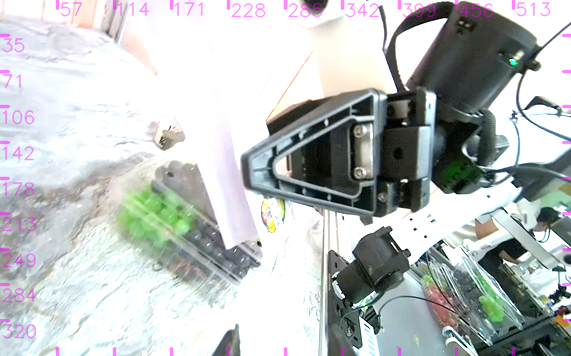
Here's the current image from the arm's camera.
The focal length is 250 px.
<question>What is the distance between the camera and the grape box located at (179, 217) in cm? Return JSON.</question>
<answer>{"value_cm": 29.4}</answer>
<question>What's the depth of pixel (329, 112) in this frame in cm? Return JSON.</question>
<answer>{"value_cm": 12.7}</answer>
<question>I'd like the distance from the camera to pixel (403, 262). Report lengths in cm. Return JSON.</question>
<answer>{"value_cm": 41.4}</answer>
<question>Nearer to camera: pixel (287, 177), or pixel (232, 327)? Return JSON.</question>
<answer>{"value": "pixel (287, 177)"}</answer>
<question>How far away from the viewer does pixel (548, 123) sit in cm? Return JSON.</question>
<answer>{"value_cm": 30.0}</answer>
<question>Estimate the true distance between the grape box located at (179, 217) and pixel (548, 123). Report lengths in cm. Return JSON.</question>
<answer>{"value_cm": 44.1}</answer>
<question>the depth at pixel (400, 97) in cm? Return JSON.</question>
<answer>{"value_cm": 15.1}</answer>
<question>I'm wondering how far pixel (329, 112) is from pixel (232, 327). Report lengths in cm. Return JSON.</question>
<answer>{"value_cm": 27.7}</answer>
